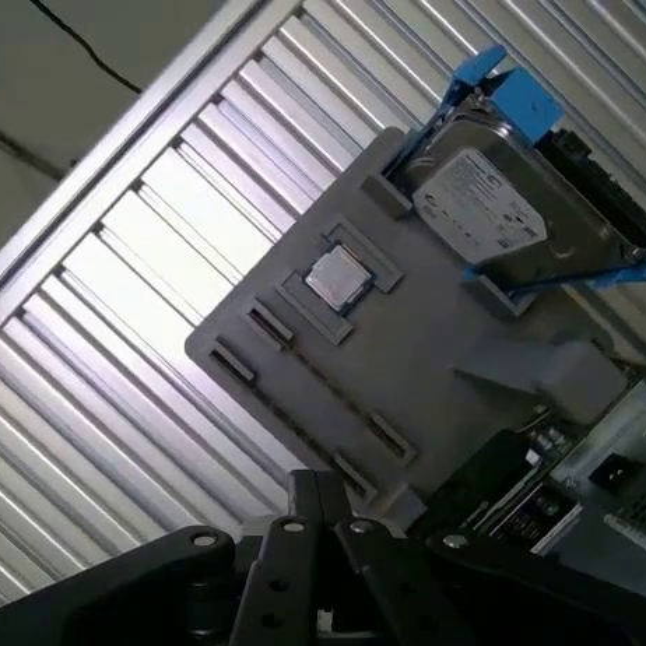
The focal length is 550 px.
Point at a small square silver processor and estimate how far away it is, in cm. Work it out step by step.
Position in the image: (337, 278)
Edges: (319, 259), (357, 298)
Size in pixels = √((357 − 319)² + (298 − 259)²) = 54 px
Real size ≈ 3.5 cm
Distance = focal length × real size / size in pixels = 550 × 3.5 / 54 = 35.6 cm
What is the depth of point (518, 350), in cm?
29.5
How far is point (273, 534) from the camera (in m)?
0.109
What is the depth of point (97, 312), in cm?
37.5
